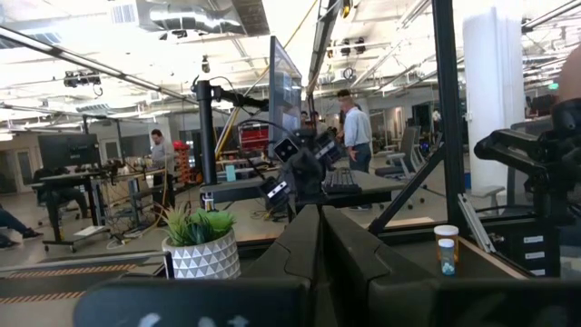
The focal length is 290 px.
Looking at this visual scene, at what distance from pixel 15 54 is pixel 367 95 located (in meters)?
4.655

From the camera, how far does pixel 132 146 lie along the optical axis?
4319 millimetres

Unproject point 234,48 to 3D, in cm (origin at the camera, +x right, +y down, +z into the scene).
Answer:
(-84.4, -170.2, 423.4)

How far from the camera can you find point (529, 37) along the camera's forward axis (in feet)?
11.211

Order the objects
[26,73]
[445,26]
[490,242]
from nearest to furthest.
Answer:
[490,242] < [445,26] < [26,73]

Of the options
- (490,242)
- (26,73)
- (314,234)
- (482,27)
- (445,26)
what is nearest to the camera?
(314,234)

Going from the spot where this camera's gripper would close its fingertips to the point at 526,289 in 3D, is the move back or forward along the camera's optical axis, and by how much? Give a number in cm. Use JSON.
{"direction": "back", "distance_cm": 7.5}

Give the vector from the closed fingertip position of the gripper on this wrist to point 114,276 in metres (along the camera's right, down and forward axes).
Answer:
(-0.367, 0.201, 0.473)

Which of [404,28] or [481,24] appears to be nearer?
[481,24]

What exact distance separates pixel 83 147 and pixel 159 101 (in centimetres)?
132.1

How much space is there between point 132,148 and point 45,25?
5.781 ft

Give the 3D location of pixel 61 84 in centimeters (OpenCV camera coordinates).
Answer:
(-325.8, -115.9, 408.6)

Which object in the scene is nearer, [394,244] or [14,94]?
[394,244]

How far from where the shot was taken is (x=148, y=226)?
10.123ft

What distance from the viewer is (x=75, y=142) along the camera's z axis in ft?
10.741

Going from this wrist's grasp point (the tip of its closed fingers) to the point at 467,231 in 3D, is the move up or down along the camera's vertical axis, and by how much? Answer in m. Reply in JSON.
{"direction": "down", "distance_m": 0.106}

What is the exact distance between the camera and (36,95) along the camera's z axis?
404.7 cm

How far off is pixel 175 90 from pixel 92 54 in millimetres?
1103

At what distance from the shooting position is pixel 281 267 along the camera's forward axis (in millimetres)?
62

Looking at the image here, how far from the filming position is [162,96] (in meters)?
4.347

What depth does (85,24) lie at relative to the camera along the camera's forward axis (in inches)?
122.70

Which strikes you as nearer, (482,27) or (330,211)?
(330,211)

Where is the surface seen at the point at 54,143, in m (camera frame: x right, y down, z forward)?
(-2.524, -0.239, 3.082)

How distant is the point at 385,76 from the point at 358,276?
4.611 m

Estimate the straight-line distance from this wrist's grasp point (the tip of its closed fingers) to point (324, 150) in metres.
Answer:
0.468

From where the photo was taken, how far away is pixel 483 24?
2149mm

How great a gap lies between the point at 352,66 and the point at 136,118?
10.722 ft
